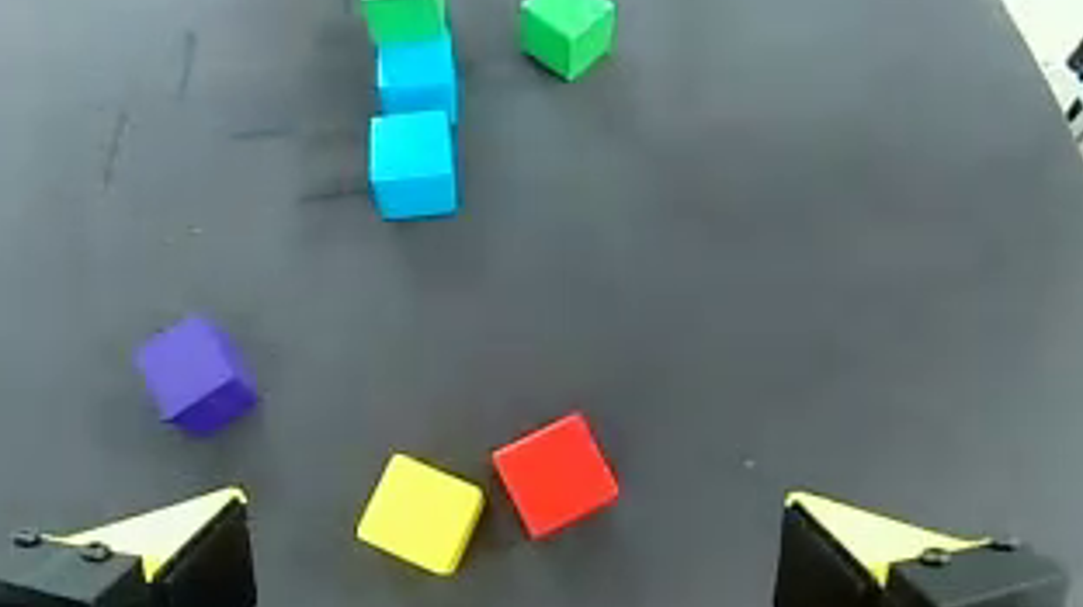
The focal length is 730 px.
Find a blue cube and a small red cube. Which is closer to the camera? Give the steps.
Blue cube: pixel (414, 143), depth ~ 27.5 cm
Small red cube: pixel (560, 480), depth ~ 21.7 cm
Depths: 21.7 < 27.5
Answer: small red cube
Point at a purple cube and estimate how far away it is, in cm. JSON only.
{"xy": [189, 362], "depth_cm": 23.6}
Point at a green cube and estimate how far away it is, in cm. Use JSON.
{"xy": [567, 22], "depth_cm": 30.1}
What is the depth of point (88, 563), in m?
0.069
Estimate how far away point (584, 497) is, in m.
0.215
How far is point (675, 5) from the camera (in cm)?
34.5
